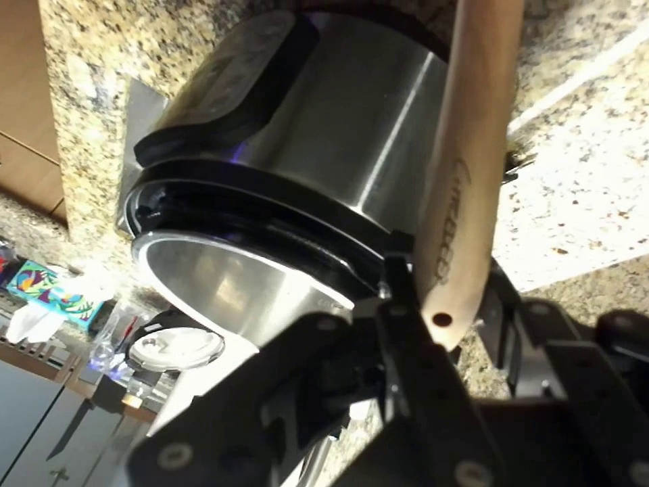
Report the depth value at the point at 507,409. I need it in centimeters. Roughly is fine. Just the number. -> 9
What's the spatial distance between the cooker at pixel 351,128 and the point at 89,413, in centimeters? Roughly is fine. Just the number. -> 496
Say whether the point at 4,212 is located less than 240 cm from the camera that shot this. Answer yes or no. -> Yes.
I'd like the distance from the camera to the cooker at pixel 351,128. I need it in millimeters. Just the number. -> 279
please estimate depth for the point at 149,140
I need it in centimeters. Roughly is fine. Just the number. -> 30
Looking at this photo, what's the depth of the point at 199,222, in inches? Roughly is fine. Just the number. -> 11
